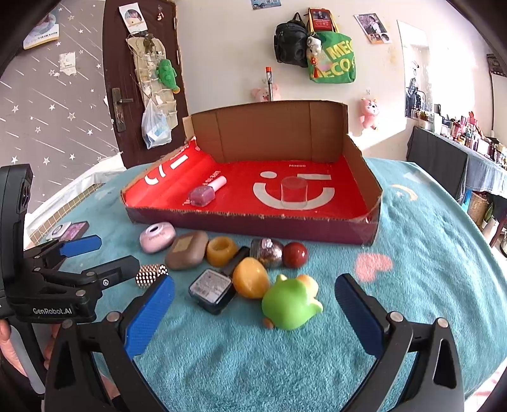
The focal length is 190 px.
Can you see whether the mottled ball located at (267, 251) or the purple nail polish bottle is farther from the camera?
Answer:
The more distant is the purple nail polish bottle.
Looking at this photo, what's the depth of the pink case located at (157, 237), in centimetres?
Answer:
It's 22.0 cm away.
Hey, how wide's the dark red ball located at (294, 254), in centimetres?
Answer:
Approximately 2.6 cm.
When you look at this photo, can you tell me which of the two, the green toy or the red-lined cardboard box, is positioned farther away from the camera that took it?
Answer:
The red-lined cardboard box is the more distant one.
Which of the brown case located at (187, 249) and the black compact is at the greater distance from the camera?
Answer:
The brown case.
